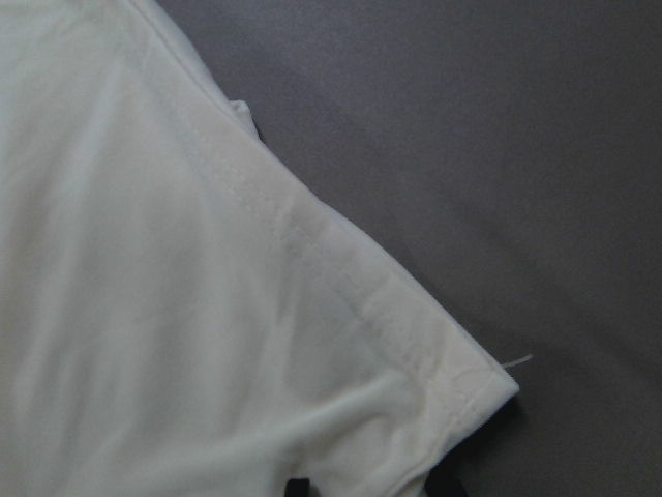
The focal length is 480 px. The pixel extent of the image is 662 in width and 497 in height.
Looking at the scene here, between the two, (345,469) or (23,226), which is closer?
(345,469)

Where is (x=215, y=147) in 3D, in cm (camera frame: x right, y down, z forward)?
(-4.3, -3.7, 17.6)

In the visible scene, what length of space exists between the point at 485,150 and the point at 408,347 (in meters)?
0.07

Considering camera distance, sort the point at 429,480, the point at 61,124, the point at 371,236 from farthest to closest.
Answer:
the point at 61,124
the point at 371,236
the point at 429,480

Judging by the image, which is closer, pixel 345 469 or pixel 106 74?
pixel 345 469

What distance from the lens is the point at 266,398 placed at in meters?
0.16

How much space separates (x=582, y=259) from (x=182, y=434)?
0.470 ft

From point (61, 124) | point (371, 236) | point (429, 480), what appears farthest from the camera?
point (61, 124)

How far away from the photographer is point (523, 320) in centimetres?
15.4

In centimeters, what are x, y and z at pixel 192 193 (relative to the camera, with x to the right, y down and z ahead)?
(-5.1, -2.0, 17.5)

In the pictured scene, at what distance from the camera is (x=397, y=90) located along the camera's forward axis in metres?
0.17

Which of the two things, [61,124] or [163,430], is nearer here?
[163,430]

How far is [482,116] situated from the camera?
0.541 ft

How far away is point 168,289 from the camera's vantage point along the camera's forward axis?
6.75 inches

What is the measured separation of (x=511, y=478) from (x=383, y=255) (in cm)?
8.0

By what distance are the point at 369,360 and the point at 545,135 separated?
9.5 centimetres

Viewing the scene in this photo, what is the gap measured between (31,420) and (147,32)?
150 millimetres

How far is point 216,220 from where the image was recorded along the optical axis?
0.17m

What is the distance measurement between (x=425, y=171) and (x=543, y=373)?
0.249 ft

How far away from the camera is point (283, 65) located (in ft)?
0.58

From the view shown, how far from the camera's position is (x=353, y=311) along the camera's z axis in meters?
0.16

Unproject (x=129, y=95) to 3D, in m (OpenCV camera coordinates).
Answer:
(-0.078, -0.058, 0.184)

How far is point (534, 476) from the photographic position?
5.81 inches
